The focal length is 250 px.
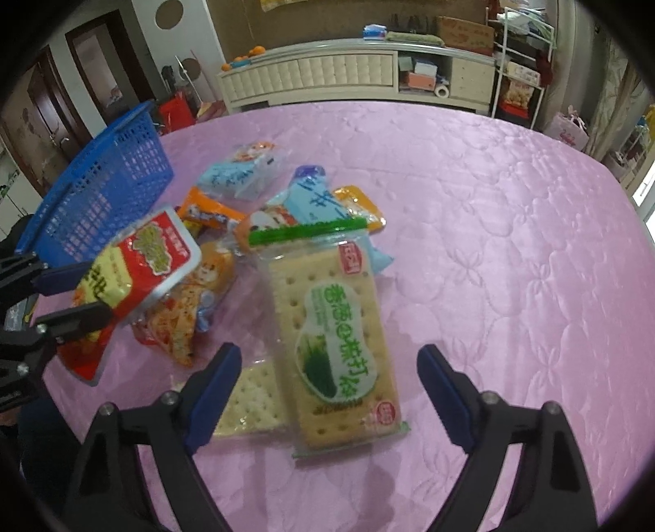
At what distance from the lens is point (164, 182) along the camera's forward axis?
0.280 m

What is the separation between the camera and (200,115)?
4.426 feet

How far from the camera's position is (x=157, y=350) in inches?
6.79

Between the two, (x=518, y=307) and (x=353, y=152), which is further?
(x=353, y=152)

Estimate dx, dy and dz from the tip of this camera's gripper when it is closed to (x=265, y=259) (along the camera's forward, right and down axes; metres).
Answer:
(0.003, -0.036, -0.046)

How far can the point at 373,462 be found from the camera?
0.362 ft

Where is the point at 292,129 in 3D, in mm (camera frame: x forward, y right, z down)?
(291, -50, -197)

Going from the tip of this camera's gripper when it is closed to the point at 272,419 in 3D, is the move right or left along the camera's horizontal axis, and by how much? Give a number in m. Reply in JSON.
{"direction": "left", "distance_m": 0.033}

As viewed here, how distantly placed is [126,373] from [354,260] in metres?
0.225

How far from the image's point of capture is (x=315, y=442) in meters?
0.106

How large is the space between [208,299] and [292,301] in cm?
7.0

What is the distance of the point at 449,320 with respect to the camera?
5.66 inches

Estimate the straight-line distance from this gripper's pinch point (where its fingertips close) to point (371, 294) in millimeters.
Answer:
34

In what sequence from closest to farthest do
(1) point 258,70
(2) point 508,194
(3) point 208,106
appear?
(2) point 508,194
(1) point 258,70
(3) point 208,106

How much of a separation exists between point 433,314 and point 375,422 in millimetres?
75

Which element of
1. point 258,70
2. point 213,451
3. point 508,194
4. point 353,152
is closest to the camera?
point 213,451

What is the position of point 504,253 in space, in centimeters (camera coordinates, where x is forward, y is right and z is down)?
(15.9, 13.4, -1.8)

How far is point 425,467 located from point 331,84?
1.503 meters

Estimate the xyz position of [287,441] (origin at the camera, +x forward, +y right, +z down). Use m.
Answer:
(0.122, -0.025, 0.096)

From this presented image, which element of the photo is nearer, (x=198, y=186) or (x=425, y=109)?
(x=198, y=186)

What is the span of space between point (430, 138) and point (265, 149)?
7.18 inches

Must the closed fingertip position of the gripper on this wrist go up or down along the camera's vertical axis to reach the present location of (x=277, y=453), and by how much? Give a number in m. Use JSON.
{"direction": "down", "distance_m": 0.068}

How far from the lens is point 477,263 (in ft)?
0.522

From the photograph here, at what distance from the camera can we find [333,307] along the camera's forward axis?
125 millimetres

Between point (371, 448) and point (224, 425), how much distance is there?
0.086 meters

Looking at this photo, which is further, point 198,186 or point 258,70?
point 258,70

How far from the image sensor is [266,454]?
0.393ft
